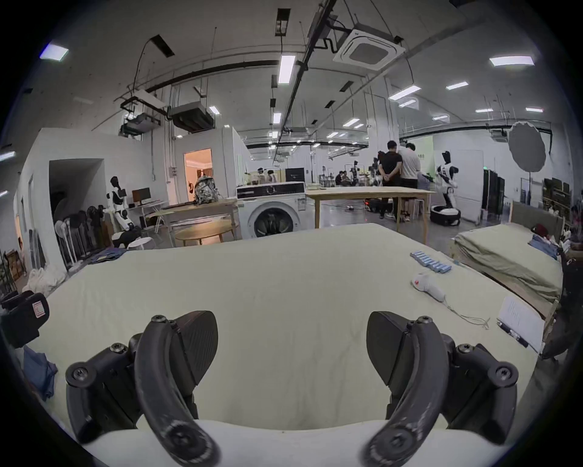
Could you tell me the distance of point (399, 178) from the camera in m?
2.863

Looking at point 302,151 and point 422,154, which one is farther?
point 302,151

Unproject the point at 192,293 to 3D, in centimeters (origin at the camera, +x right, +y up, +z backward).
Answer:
(-32.1, -19.6, -48.1)

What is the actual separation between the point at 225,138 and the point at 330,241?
6.329 m

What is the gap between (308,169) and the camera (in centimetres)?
810.5

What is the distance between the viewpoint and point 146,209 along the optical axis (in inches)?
163.36

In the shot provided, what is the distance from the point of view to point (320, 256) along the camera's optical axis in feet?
2.292

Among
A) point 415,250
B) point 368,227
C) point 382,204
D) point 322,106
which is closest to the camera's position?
point 415,250

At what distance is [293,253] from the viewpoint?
0.752 metres

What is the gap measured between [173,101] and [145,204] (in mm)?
3765

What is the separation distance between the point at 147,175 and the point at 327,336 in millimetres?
6893

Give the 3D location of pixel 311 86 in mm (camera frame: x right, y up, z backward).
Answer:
(894, 6552, -5877)

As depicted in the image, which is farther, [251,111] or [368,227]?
[251,111]

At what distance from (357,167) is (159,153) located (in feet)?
24.274

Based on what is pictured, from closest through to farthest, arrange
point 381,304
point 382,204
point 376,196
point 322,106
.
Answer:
point 381,304, point 376,196, point 382,204, point 322,106

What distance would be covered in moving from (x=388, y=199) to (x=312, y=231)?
10.096 ft

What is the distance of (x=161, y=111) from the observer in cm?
349.0

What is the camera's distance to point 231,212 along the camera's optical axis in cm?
157.4

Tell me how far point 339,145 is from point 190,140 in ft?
22.275

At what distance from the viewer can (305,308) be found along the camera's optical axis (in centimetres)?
41.7

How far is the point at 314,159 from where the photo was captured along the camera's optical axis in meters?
7.972

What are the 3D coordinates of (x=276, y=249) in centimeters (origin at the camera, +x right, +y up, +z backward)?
(-6.8, -7.5, -79.8)

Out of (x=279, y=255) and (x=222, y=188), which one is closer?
(x=279, y=255)
